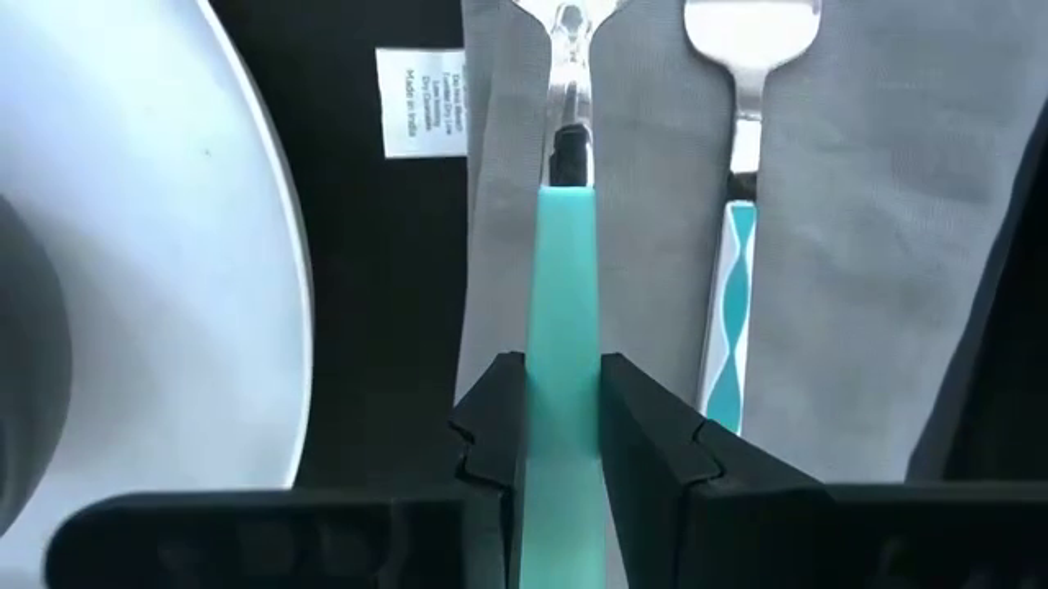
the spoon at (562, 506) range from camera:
4.0 inches
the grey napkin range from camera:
4.8 inches
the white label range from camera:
5.1 inches
